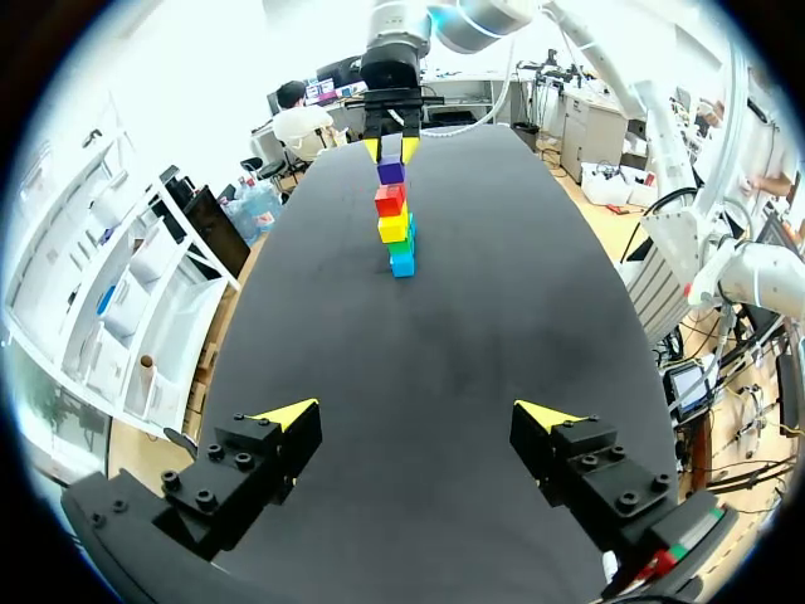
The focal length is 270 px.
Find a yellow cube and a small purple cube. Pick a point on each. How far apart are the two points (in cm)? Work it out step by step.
Yellow cube: at (393, 227), depth ≈ 34.0 cm
Small purple cube: at (390, 166), depth ≈ 31.1 cm
Difference in the image plane ≈ 7.8 cm
Depth difference = 34.0 − 31.1 = 2.9 cm
Straight-line distance = √(difference in the image plane² + depth difference²) = √(7.8² + 2.9²) = 8.3 cm
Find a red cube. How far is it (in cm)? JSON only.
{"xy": [390, 198], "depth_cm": 32.3}
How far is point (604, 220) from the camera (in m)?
1.451
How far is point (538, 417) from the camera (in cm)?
8.8
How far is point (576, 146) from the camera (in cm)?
151.5
